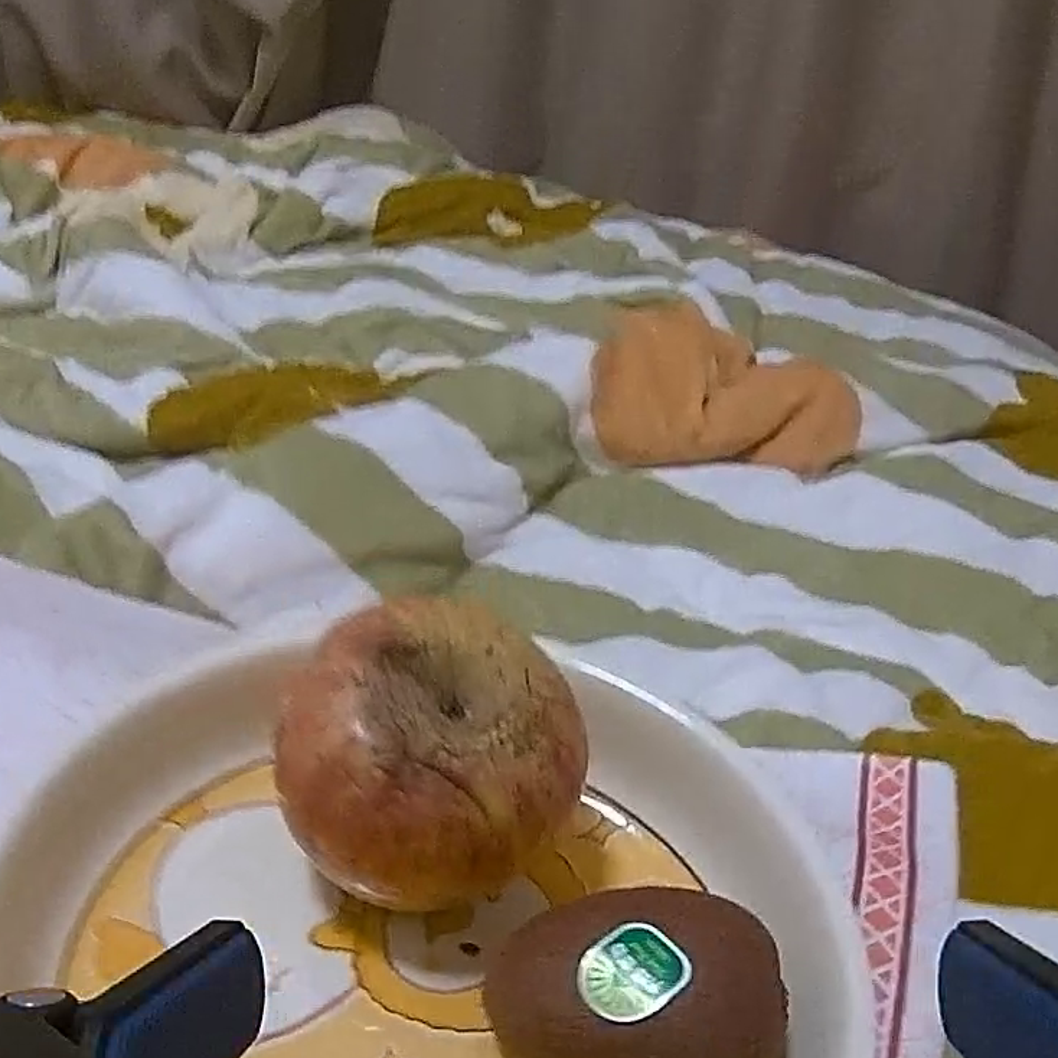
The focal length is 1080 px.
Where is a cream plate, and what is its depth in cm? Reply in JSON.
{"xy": [32, 830], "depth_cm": 22.4}
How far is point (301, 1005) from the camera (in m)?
0.233
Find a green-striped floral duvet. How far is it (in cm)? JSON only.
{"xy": [436, 398], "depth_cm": 70.7}
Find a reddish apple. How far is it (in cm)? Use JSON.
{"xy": [428, 751], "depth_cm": 21.8}
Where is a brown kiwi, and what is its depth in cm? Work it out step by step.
Location: (637, 996)
Edge pixels: (485, 1003), (787, 1003)
Size in pixels = 787 - 485 = 302 px
Physical size: about 6.2 cm
Depth = focal length * physical size / size in pixels = 1080 * 6.2 / 302 = 22.2 cm
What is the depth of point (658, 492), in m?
0.757
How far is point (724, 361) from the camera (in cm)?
84.4
